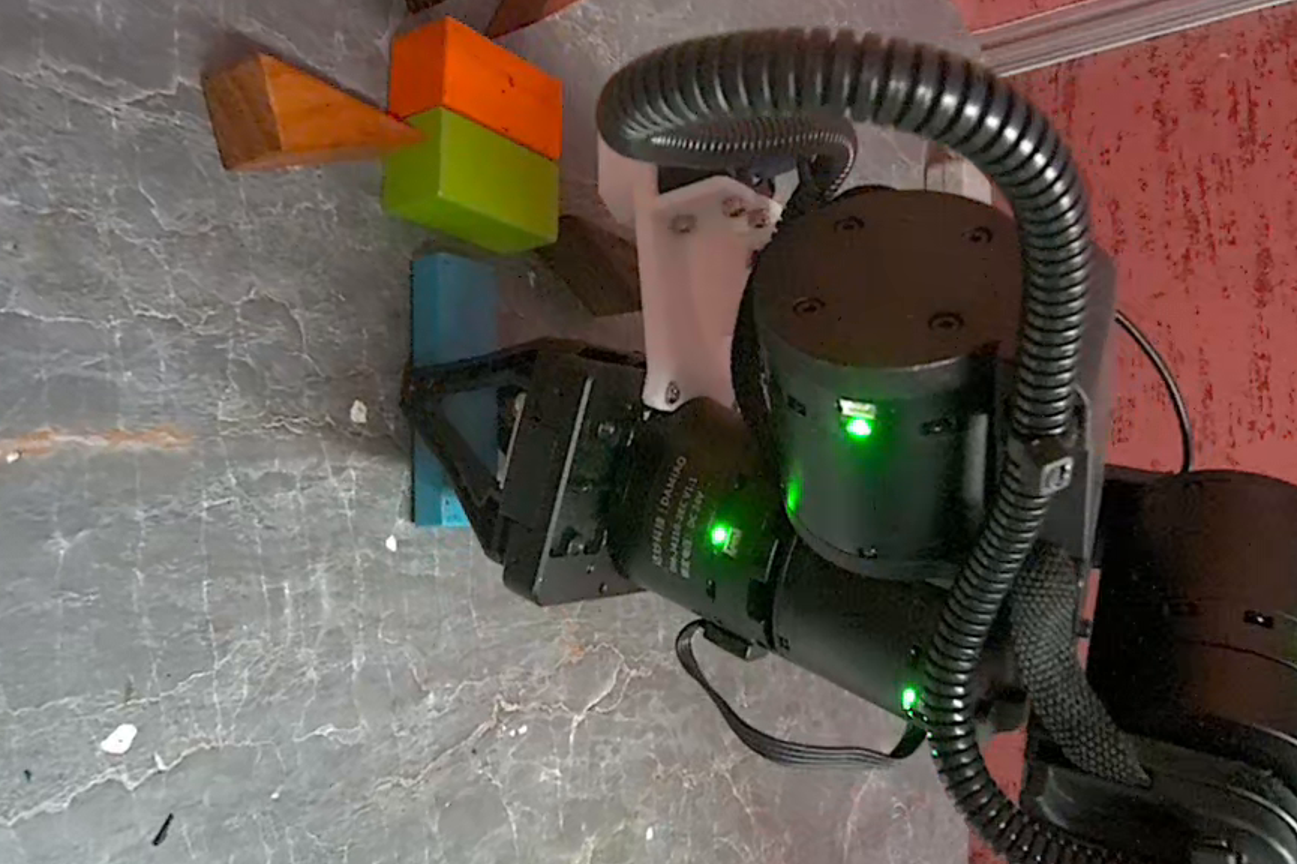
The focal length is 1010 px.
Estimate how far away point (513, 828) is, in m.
0.39
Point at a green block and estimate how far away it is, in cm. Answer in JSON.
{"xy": [479, 188], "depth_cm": 35.2}
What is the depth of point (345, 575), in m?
0.33
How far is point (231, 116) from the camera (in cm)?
29.5
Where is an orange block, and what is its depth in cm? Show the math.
Location: (468, 75)
Endpoints: (392, 59), (561, 105)
Size in pixels = √((561 − 392)² + (105 − 59)²) = 175 px
Physical size ≈ 6.4 cm
Depth = focal length × physical size ÷ size in pixels = 1010 × 6.4 ÷ 175 = 36.9 cm
